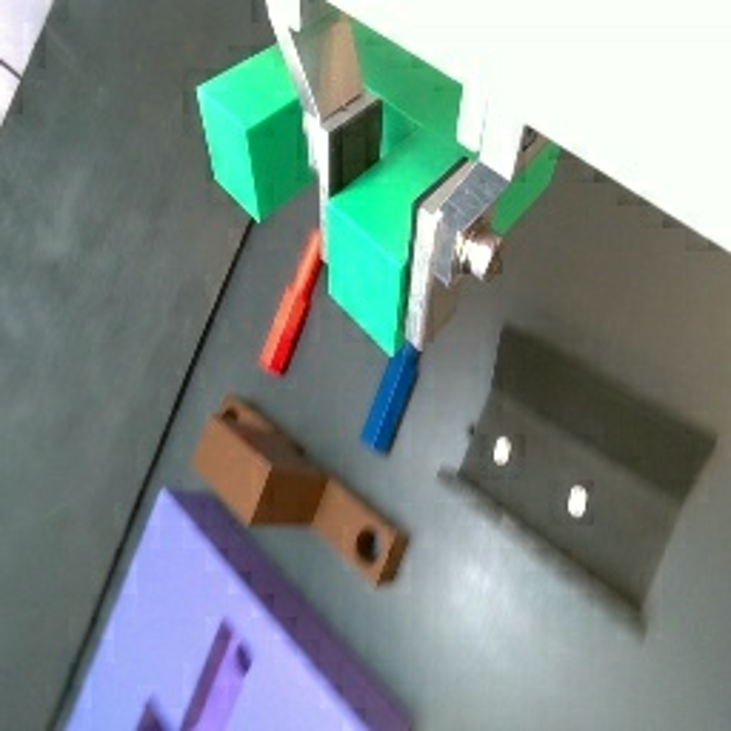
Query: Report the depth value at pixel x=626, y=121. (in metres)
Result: around 0.066m
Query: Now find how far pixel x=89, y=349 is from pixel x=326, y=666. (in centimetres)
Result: around 30.5cm
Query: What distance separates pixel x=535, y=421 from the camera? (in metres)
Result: around 0.297m
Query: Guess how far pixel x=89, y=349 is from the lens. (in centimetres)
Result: around 41.5cm
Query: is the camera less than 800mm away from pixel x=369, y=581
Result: yes
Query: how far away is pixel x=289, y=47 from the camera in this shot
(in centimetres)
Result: around 11.8cm
